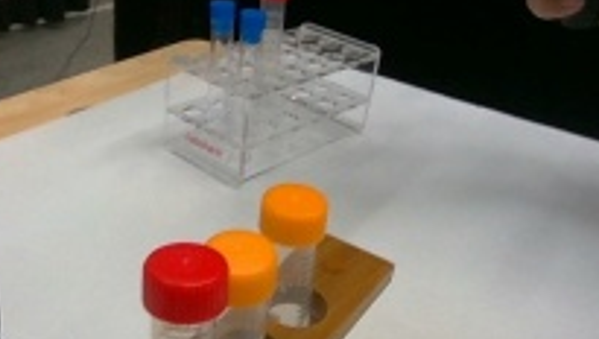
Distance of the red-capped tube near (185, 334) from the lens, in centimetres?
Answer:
14.8 centimetres.
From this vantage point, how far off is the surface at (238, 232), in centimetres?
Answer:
17.5 centimetres.
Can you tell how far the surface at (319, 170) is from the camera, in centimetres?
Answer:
48.0 centimetres.
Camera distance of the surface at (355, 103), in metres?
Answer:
0.526 metres.
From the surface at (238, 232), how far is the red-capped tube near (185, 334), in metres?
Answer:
0.036 metres.
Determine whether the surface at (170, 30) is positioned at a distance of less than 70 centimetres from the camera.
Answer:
No.
